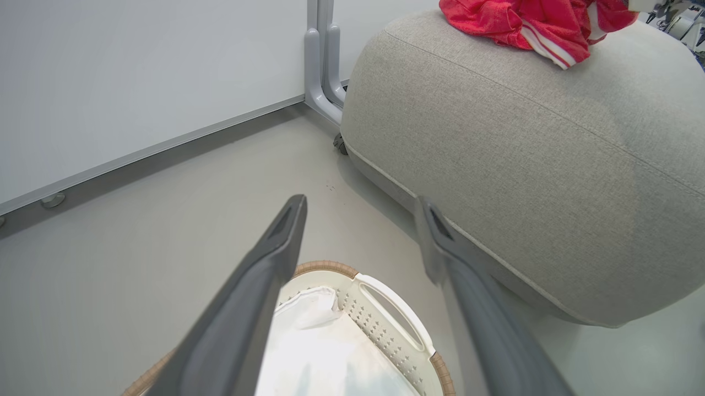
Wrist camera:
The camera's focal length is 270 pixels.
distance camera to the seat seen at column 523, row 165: 33.3 cm
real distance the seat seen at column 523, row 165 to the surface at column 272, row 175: 50.4 cm
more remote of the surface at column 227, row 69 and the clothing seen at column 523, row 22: The surface at column 227, row 69
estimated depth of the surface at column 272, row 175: 63.1 cm
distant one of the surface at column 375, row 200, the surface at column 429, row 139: The surface at column 375, row 200
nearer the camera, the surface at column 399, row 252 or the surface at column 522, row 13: The surface at column 522, row 13
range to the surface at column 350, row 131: 51.5 cm
